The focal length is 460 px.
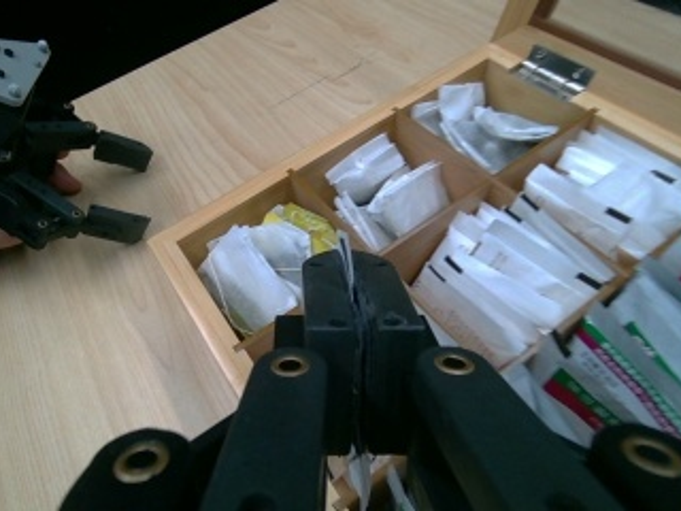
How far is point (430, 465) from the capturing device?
7.2 cm

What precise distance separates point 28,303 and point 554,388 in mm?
312

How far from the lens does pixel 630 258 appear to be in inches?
7.74

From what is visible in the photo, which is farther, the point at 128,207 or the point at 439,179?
the point at 128,207

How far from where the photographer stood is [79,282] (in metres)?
0.302

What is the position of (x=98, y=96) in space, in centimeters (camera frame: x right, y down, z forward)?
(-23.3, -15.3, 42.7)

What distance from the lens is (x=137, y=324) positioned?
0.914 feet

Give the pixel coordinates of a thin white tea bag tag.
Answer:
(345,265)

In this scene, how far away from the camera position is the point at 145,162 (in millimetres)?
353

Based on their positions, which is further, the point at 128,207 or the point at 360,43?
the point at 360,43

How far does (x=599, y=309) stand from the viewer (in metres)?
0.176

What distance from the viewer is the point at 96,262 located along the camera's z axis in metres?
0.310

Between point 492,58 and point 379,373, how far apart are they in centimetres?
24.9

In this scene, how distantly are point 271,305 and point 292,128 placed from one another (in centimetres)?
20.6

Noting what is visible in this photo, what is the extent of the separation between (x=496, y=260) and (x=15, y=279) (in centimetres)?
31.4

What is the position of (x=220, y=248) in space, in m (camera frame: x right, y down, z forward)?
(-0.057, -0.004, 0.215)

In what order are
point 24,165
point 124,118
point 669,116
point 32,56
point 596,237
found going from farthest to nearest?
point 124,118 → point 24,165 → point 32,56 → point 669,116 → point 596,237

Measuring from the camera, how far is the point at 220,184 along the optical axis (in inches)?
13.47
